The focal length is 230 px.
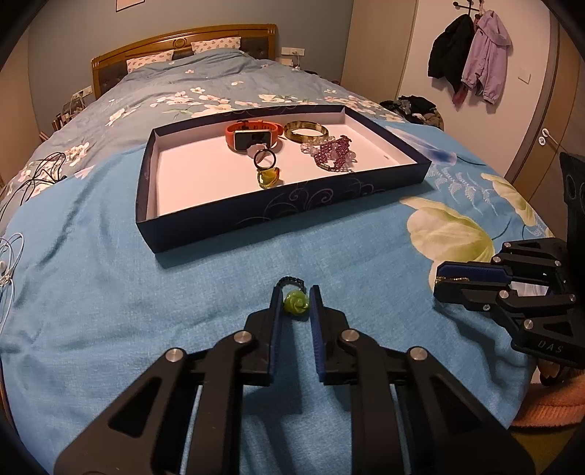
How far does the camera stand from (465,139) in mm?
1168

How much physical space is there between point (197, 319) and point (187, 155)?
0.650ft

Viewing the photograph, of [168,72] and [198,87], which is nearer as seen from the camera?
[198,87]

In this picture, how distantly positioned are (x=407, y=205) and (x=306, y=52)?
2.513 m

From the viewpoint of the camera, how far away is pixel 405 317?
0.425ft

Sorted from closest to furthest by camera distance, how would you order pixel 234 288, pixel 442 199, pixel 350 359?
pixel 350 359, pixel 234 288, pixel 442 199

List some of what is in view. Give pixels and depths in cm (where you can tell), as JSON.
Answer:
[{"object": "dark ring", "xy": [264, 158]}, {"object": "shallow navy tray", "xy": [278, 216], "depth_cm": 17.7}, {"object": "greenish bangle", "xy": [305, 130]}, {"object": "orange watch", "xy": [252, 136], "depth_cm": 23.2}, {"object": "blue bedspread", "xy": [110, 278], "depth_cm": 12.2}, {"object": "green bead", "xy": [296, 304], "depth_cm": 12.3}]

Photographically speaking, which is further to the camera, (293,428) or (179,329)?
(179,329)

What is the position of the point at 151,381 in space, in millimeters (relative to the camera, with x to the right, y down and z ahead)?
(-47, 48, 51)

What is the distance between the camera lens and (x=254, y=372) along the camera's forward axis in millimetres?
67

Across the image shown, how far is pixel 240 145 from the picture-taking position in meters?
0.235

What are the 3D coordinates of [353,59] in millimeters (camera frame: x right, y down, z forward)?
(648, -1962, 1867)

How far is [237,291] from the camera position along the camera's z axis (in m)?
0.134

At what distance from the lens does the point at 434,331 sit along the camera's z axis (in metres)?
0.122

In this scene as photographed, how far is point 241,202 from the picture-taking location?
0.149 meters

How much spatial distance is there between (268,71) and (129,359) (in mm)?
1614

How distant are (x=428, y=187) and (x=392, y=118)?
639 mm

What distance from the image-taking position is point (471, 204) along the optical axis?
0.232m
